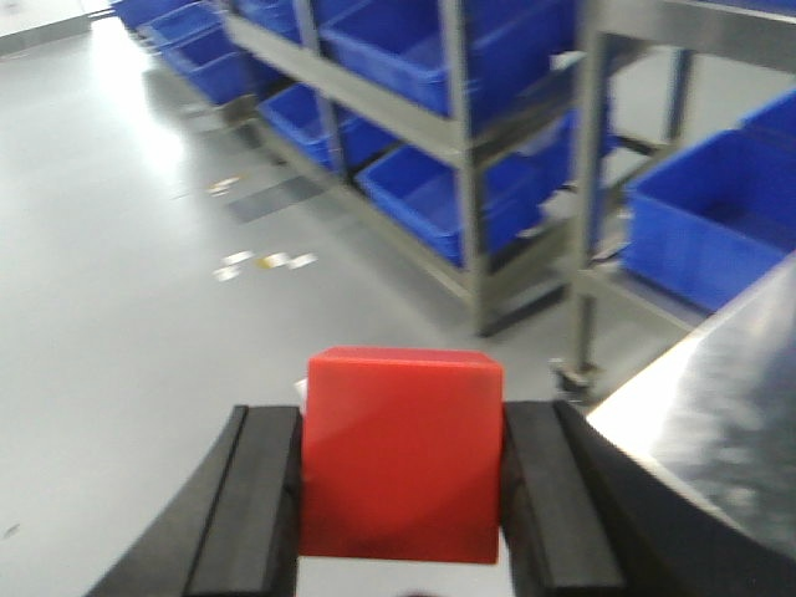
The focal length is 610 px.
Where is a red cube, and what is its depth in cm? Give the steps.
Location: (402, 442)
Edge pixels: (397, 558), (406, 349)
Span in pixels = sqrt((406 - 397)^2 + (558 - 349)^2) = 209 px
Physical span ≈ 3.6 cm
Distance from the camera = focal length * physical span / span in pixels = 610 * 3.6 / 209 = 10.5 cm
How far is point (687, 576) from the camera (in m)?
0.063
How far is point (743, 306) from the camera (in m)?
0.437
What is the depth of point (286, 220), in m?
2.098
